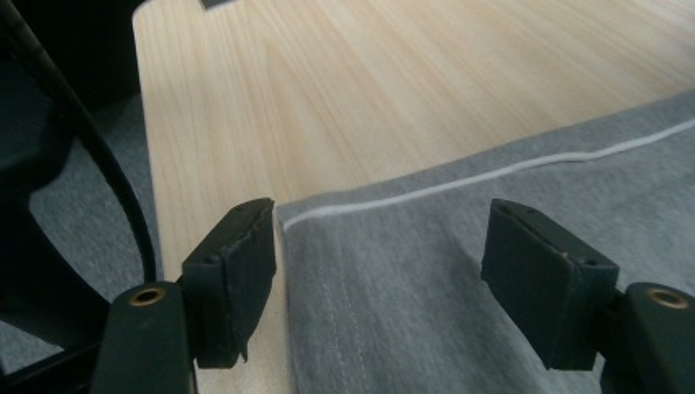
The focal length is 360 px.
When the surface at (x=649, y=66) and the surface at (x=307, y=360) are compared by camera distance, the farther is the surface at (x=649, y=66).
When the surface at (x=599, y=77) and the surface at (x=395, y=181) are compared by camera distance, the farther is the surface at (x=599, y=77).
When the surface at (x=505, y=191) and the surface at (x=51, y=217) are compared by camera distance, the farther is the surface at (x=51, y=217).
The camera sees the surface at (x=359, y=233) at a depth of 13 cm.
